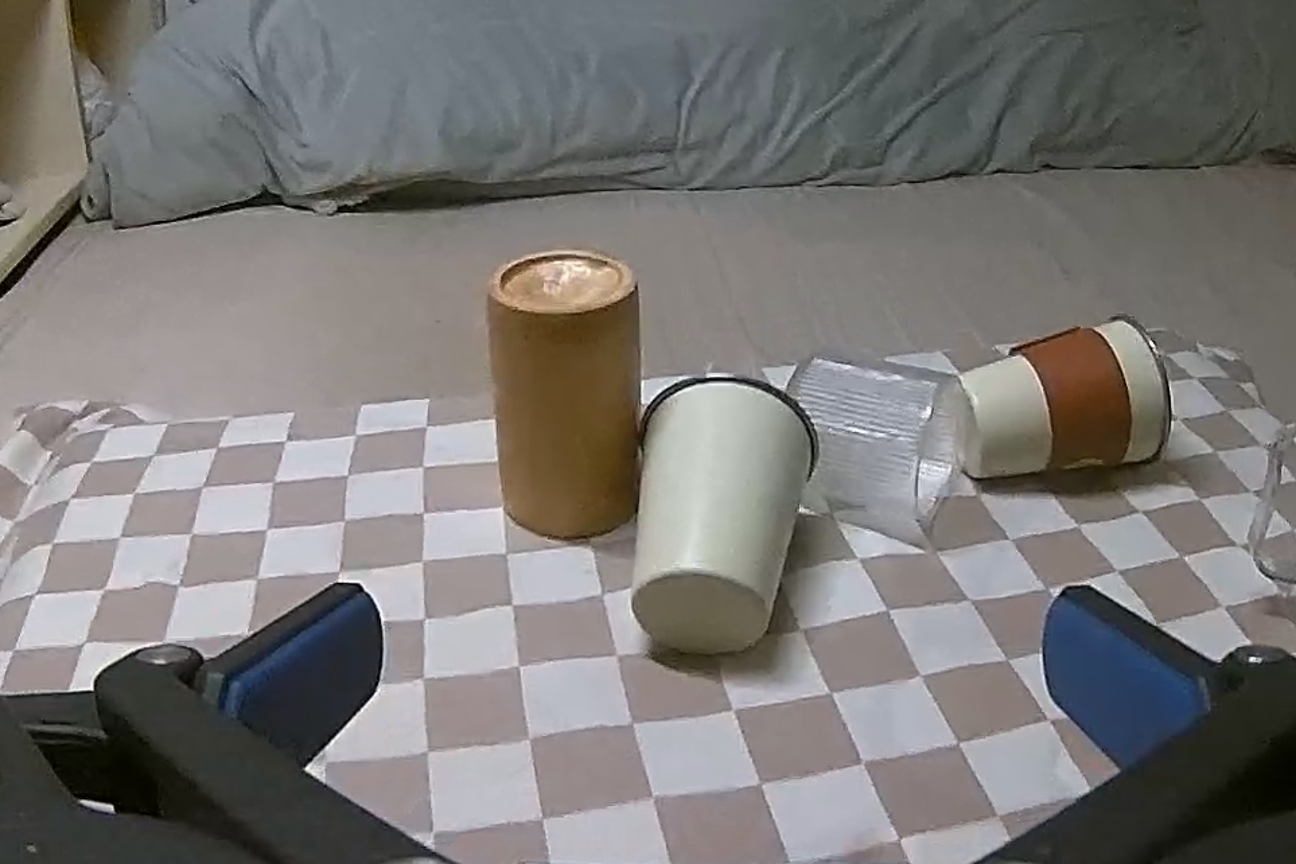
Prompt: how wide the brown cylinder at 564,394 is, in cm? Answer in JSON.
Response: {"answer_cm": 6.6}

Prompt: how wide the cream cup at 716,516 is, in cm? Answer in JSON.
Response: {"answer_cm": 6.6}

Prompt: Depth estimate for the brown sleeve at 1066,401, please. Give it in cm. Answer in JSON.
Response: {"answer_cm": 48.3}

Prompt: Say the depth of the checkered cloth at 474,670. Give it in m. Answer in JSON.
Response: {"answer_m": 0.387}

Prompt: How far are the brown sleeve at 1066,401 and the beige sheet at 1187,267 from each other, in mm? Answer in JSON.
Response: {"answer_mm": 589}

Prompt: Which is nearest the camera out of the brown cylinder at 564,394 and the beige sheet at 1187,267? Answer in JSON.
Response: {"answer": "brown cylinder"}

